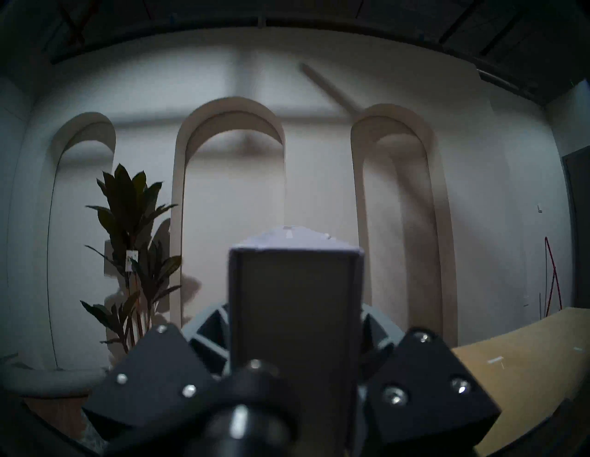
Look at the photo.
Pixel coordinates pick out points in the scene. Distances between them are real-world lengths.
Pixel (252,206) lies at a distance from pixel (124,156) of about 101.8 cm.
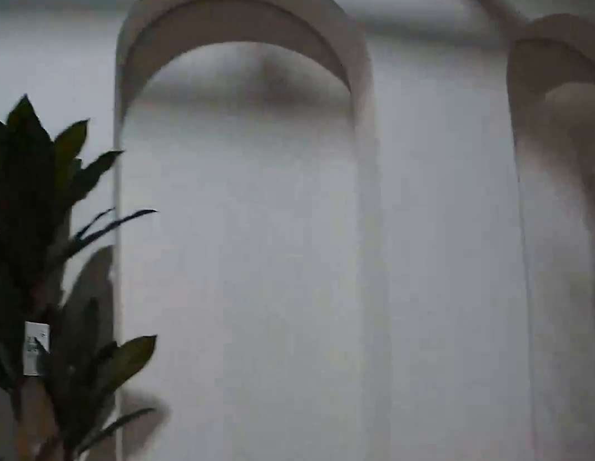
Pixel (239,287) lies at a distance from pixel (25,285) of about 67.4 cm.
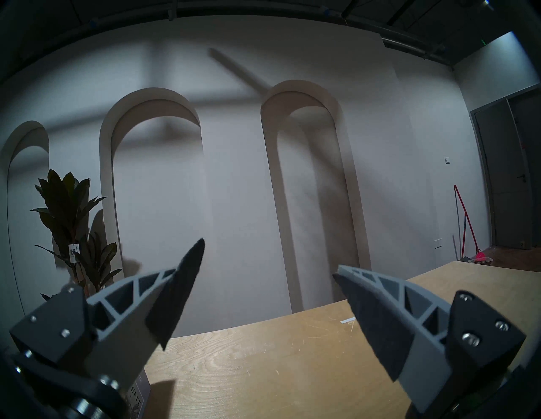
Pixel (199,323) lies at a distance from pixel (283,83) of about 221.0 cm.
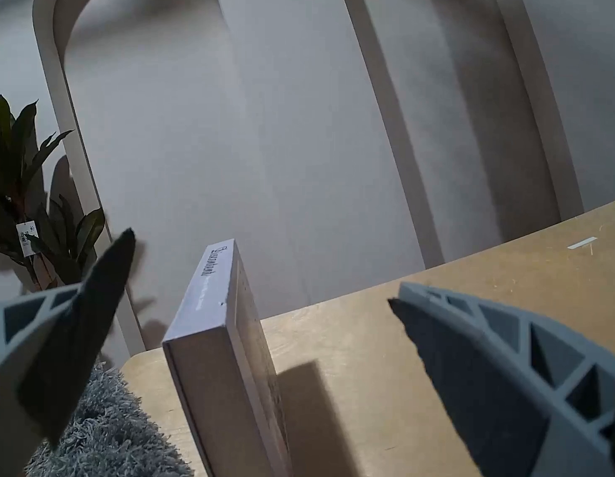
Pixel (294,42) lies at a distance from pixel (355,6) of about 43.1 cm.
